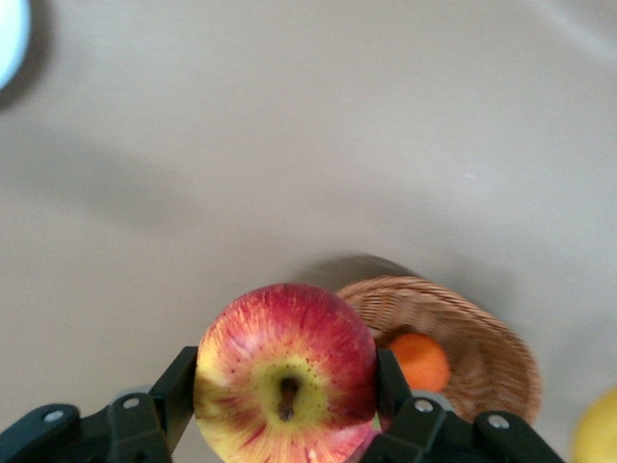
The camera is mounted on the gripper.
- pixel [4, 343] depth from viewpoint (cm): 44.5
- farther of pixel [18, 31] and pixel [431, 338]: pixel [431, 338]
- camera-nearest of pixel [363, 431] and pixel [282, 104]: pixel [363, 431]
- sensor-to-pixel [312, 24] distance (cm): 37.9
